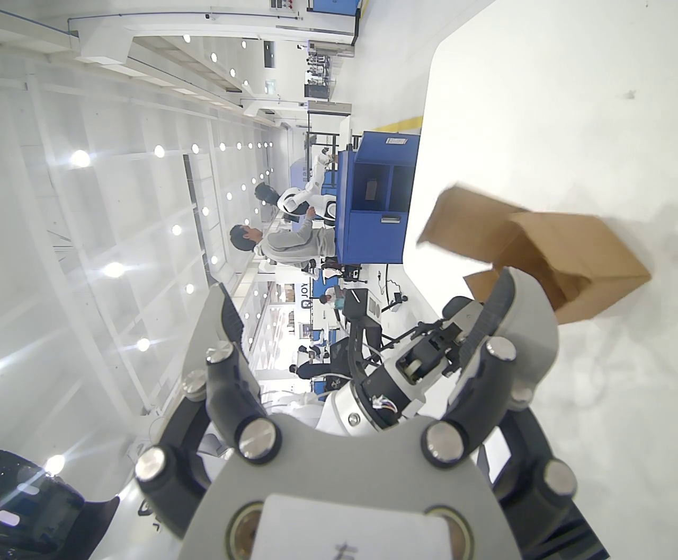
Input: Are the camera and the spot at (x=133, y=11) separated by more than 600 cm? (yes/no)
Output: No
Input: What's the camera depth reading for the spot at (x=208, y=392)?
Output: 7 cm
Input: The spot at (x=167, y=6): less than 700 cm from camera? (yes/no)
Output: Yes
Input: Range to the spot at (x=470, y=213)?
Output: 26 cm
Input: Is the spot at (x=241, y=16) out past 830 cm from the camera? (yes/no)
Output: No
